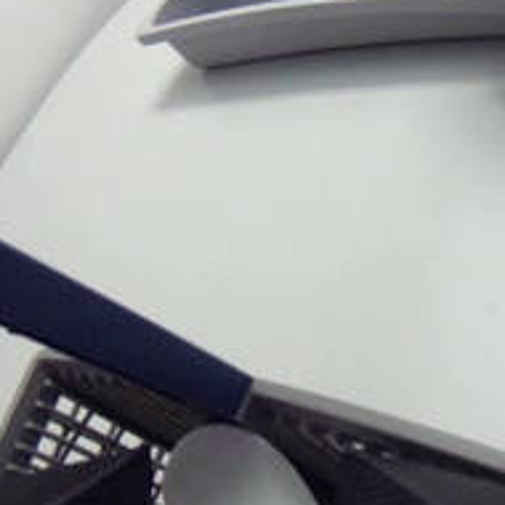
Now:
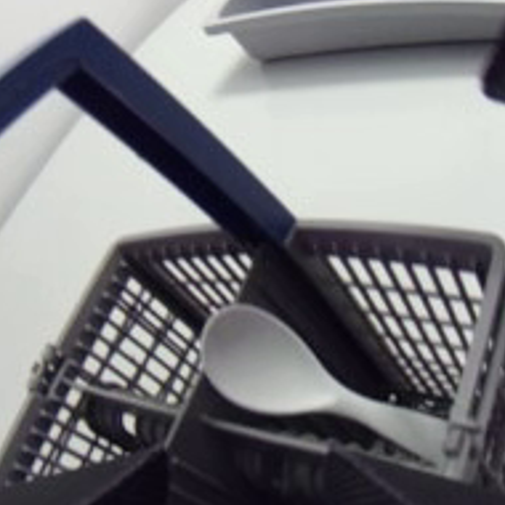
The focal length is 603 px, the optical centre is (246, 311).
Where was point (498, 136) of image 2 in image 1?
[473, 155]
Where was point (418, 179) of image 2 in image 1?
[382, 210]
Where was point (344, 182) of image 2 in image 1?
[298, 214]
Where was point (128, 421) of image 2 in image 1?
out of view
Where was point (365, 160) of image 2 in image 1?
[321, 187]
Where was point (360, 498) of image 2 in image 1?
on the gripper
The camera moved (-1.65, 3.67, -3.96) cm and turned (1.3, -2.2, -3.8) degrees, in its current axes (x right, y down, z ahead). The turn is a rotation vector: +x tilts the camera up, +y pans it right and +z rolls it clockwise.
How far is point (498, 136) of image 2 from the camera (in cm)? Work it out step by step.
Same point in image 1: (473, 155)
Lens distortion: too large to triangulate
Depth by eye ≈ 31.0 cm
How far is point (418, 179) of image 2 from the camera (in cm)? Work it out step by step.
Same point in image 1: (382, 210)
Lens distortion: too large to triangulate
Depth by eye ≈ 32.7 cm
